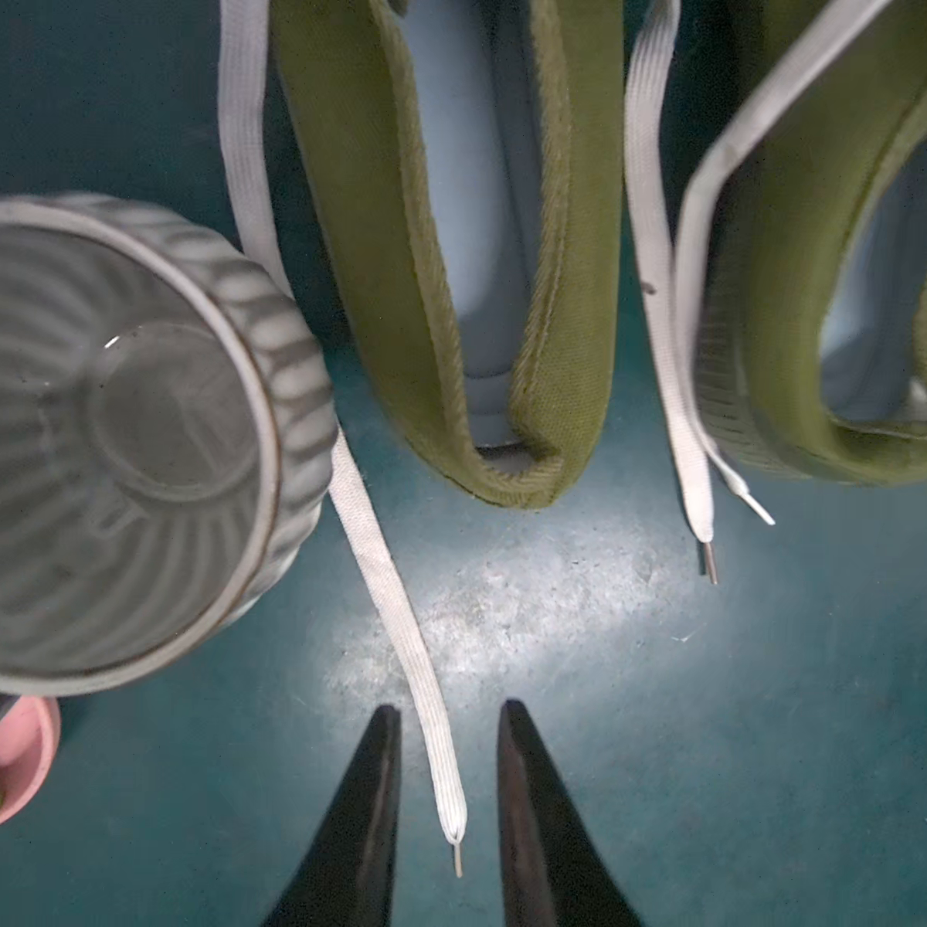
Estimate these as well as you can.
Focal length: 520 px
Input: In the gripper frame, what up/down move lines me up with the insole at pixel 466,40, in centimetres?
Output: 12.1 cm up
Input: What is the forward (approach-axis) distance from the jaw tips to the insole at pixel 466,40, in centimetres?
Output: 13.2 cm
